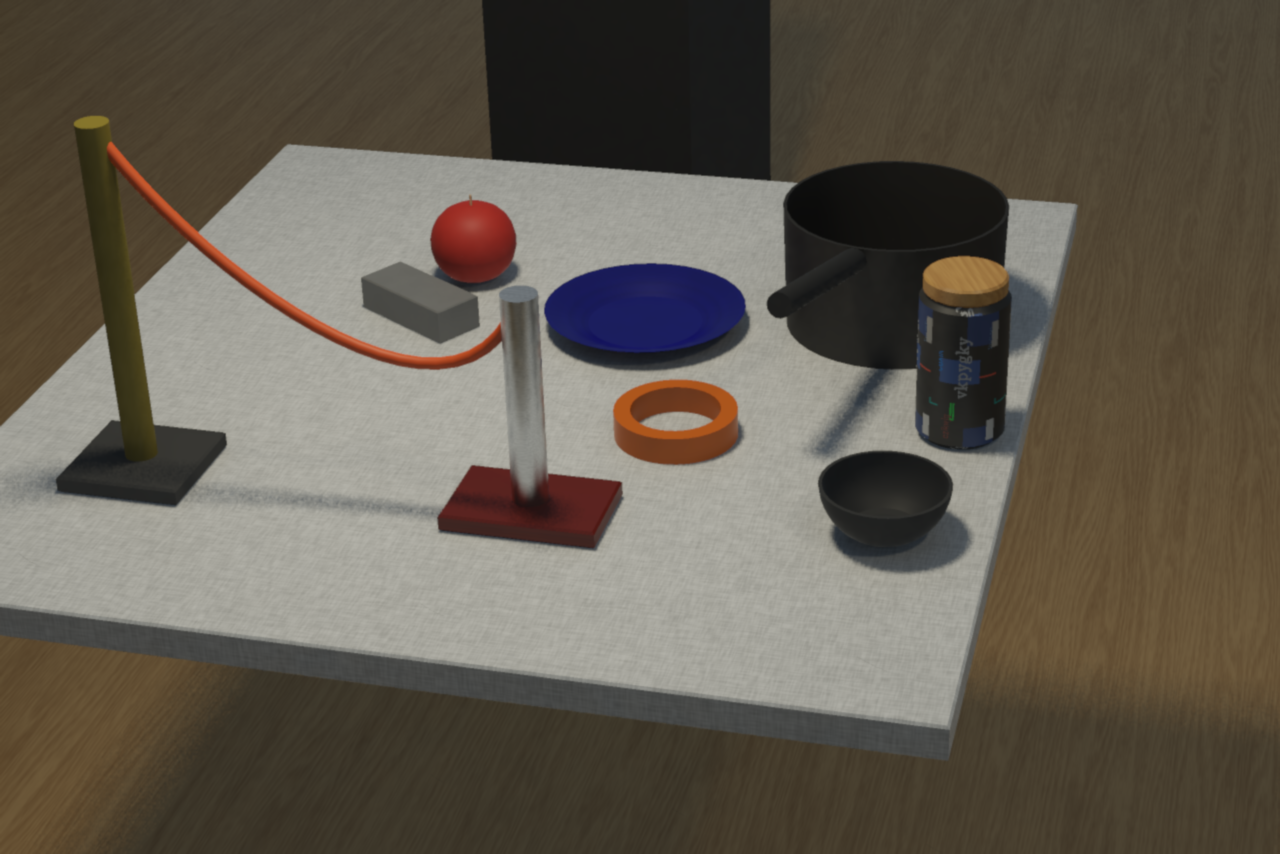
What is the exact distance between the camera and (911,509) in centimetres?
183.2

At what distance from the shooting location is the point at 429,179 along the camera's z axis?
8.061ft

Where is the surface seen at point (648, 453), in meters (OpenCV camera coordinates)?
(0.007, 0.022, 1.920)

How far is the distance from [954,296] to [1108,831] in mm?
1232

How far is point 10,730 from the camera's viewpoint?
3133 mm

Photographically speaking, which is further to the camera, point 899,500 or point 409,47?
point 409,47

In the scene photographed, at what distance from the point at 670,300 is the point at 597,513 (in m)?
0.403

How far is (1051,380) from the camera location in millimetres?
3914

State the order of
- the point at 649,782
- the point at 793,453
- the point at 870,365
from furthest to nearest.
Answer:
the point at 649,782
the point at 870,365
the point at 793,453

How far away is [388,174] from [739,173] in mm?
1571

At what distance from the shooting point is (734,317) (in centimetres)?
211.3

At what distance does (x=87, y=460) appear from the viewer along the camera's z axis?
1.923 meters

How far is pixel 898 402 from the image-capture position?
6.565 ft

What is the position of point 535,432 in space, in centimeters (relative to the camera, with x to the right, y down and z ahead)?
(-8.1, 0.4, 180.7)

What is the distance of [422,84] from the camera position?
5218mm

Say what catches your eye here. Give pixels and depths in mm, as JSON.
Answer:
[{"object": "bowl", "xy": [885, 496], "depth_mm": 1843}, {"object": "pot", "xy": [878, 279], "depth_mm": 2011}]

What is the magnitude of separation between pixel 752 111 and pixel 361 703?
4.532 feet

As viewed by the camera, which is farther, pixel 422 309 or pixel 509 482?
pixel 422 309
